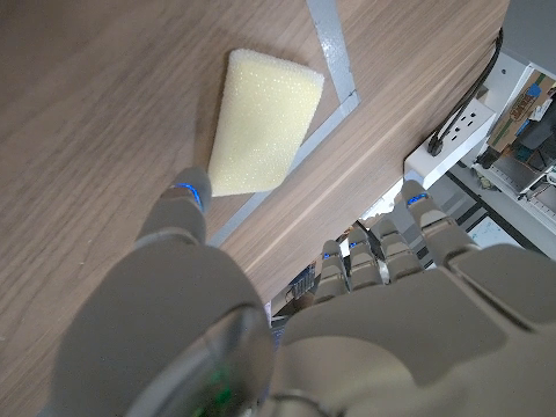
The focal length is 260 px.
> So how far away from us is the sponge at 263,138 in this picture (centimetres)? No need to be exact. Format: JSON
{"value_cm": 19}
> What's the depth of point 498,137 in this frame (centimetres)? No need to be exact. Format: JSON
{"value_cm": 136}
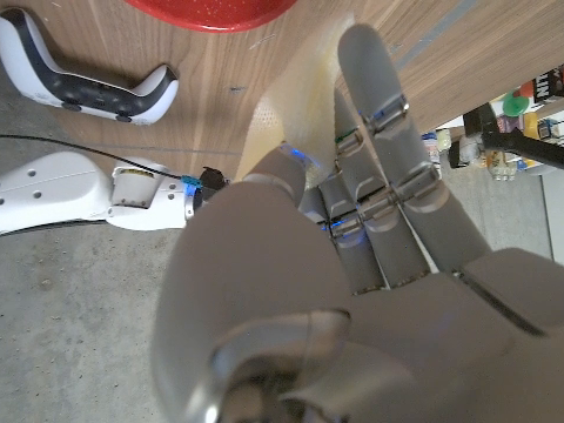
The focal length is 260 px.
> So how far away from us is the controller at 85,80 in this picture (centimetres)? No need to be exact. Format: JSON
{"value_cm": 33}
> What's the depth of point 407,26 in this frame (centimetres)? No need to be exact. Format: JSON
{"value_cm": 30}
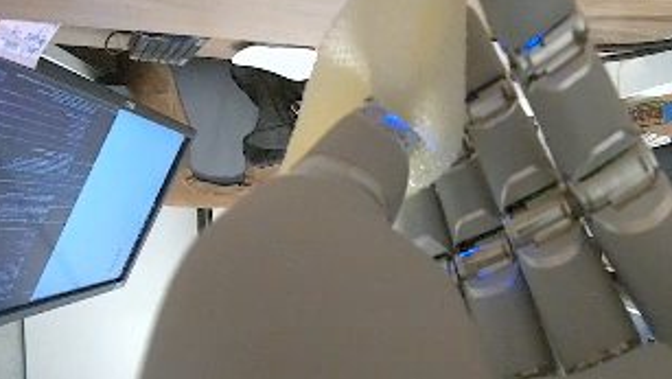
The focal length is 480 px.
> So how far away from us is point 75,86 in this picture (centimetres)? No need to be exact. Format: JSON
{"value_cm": 74}
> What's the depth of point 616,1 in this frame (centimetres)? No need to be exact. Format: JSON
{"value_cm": 32}
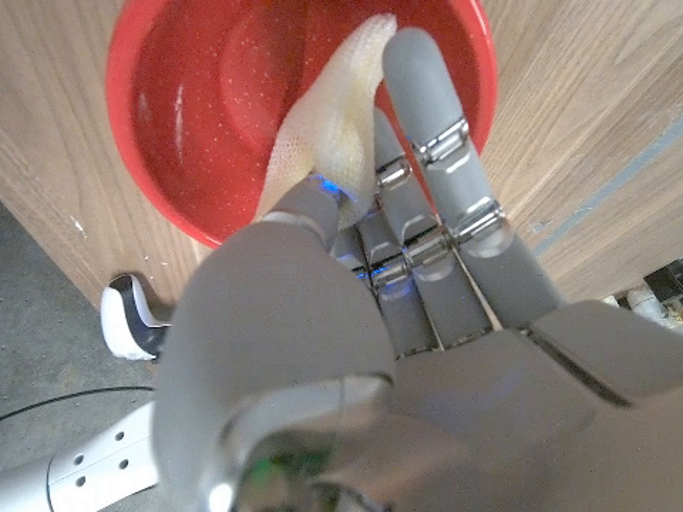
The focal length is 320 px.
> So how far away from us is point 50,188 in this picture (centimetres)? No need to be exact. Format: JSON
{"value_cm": 20}
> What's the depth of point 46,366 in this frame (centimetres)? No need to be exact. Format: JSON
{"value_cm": 72}
